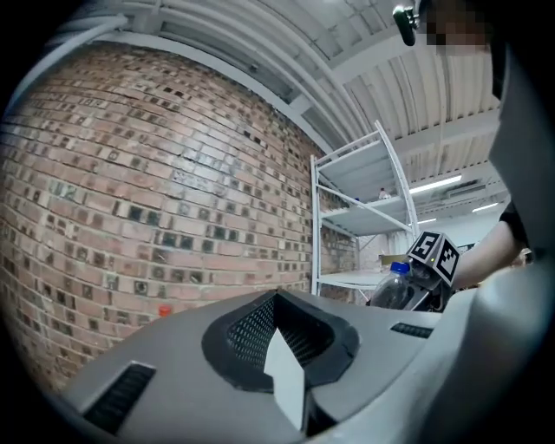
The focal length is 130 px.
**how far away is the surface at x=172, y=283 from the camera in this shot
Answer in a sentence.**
It's 14.2 inches away.

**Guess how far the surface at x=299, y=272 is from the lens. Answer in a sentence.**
The camera is 30.6 inches from the surface at x=299, y=272.

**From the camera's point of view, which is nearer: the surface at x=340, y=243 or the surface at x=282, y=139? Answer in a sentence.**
The surface at x=282, y=139 sits closer.

